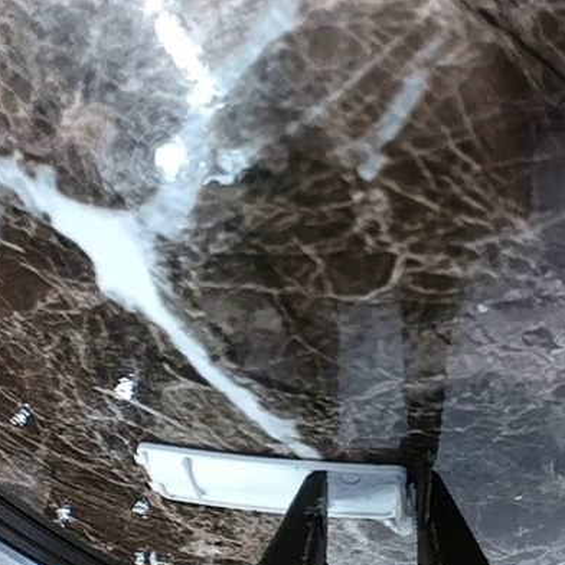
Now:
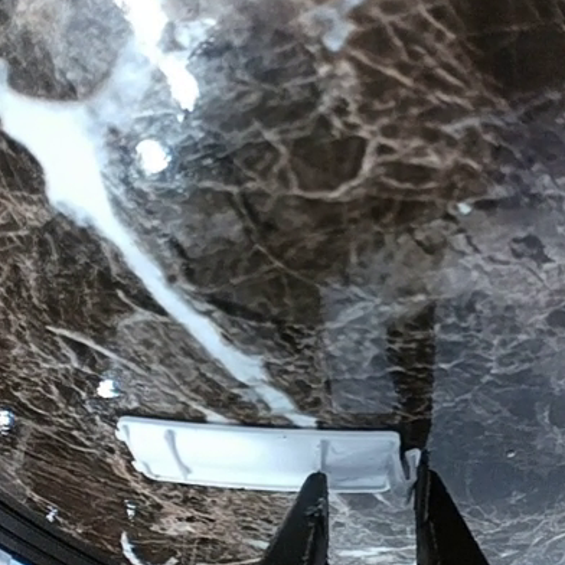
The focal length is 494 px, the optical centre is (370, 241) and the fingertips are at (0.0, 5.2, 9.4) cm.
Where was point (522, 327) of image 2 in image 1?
[531, 399]
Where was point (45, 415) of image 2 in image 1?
[87, 455]
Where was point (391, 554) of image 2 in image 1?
out of view
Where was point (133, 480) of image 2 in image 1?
[167, 510]
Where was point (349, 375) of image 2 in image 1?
[373, 436]
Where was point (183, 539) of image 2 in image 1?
[210, 560]
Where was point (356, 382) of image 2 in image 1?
[379, 441]
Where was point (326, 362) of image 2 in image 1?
[353, 425]
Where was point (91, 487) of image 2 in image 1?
[125, 514]
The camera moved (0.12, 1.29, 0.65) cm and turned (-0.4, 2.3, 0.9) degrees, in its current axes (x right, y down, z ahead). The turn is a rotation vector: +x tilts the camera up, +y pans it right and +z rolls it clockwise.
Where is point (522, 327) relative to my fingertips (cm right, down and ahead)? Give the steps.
Match in image 1: (531, 399)
Lens distortion: too large to triangulate
Depth by eye ≈ 7.5 cm
Right of the camera = (x - centre x) * depth / focal length = (522 - 370) * 7.5 / 494 = 2.3 cm
Down from the camera = (y - centre y) * depth / focal length = (327 - 241) * 7.5 / 494 = 1.3 cm
From the fingertips = (right, down, depth) - fingertips = (2.3, 1.3, 7.5) - (0.0, 5.2, 9.4) = (2.3, -3.9, -1.9) cm
Between the fingers? no
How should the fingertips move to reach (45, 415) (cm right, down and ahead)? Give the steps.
Match in image 1: (87, 455)
Lens distortion: too large to triangulate
Depth by eye ≈ 8.7 cm
Right of the camera ≈ -7.1 cm
Down from the camera ≈ 3.8 cm
From the fingertips = (right, down, depth) - fingertips = (-7.1, 3.8, 8.7) - (0.0, 5.2, 9.4) = (-7.1, -1.4, -0.7) cm
Between the fingers? no
